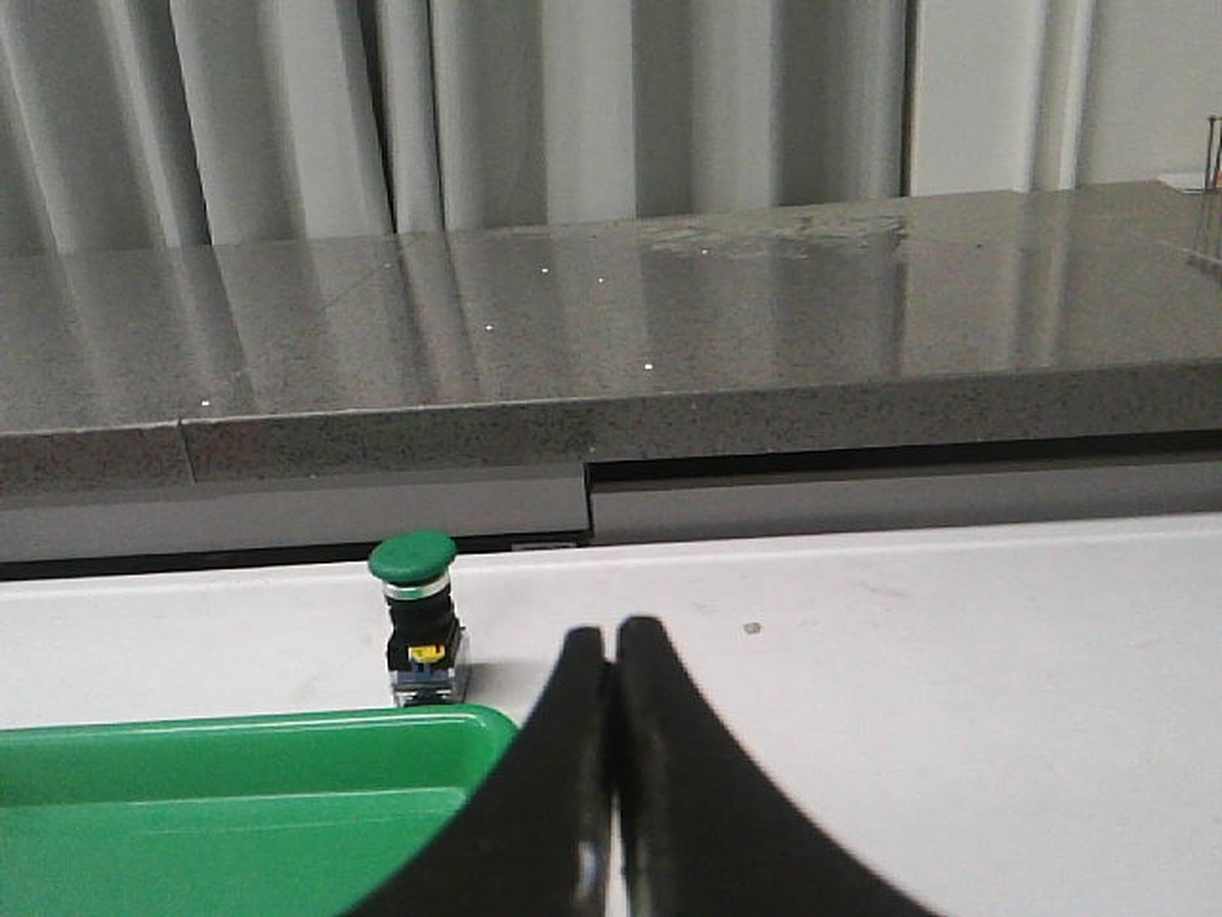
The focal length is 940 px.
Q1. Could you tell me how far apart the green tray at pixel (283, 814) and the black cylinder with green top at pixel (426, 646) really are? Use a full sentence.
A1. The vector from the green tray at pixel (283, 814) to the black cylinder with green top at pixel (426, 646) has a length of 0.09 metres.

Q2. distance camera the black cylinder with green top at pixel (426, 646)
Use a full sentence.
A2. The black cylinder with green top at pixel (426, 646) is at a depth of 0.42 metres.

